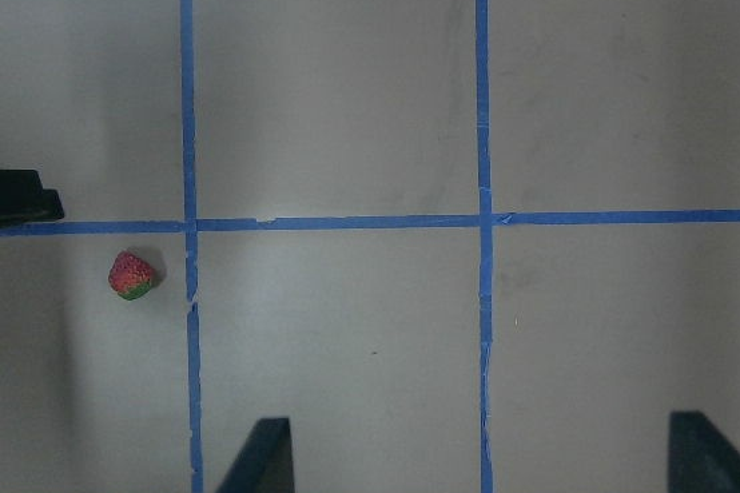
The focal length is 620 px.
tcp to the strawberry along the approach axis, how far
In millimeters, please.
322
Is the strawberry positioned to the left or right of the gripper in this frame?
left
